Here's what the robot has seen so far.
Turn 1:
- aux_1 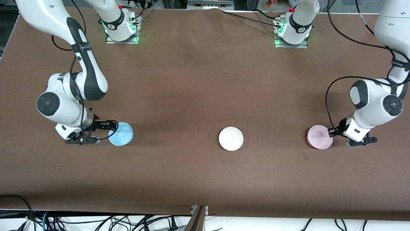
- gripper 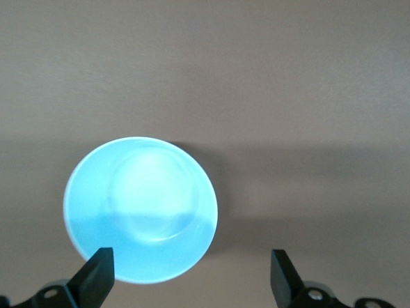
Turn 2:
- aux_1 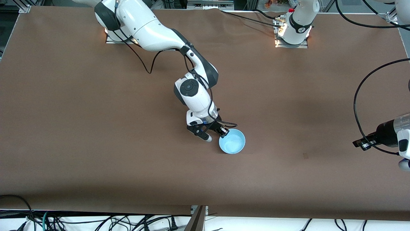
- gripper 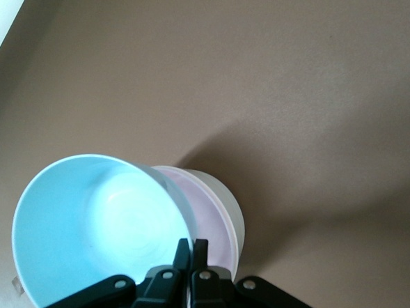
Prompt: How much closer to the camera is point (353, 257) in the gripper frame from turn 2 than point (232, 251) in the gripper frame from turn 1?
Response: 0.065 m

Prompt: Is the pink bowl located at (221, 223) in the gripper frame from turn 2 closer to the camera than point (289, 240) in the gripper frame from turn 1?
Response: yes

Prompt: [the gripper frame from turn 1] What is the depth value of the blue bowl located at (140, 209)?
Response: 0.255 m

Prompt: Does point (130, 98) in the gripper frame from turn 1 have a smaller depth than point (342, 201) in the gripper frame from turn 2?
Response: no

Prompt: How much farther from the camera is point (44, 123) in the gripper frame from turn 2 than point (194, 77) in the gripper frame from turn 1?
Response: 0.121 m

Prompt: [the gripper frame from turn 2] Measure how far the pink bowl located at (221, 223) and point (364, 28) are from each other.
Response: 0.172 m

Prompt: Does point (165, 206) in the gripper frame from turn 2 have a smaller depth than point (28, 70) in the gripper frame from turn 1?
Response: yes

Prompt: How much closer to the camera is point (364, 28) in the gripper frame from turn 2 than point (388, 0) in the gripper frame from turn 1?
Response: 0.048 m

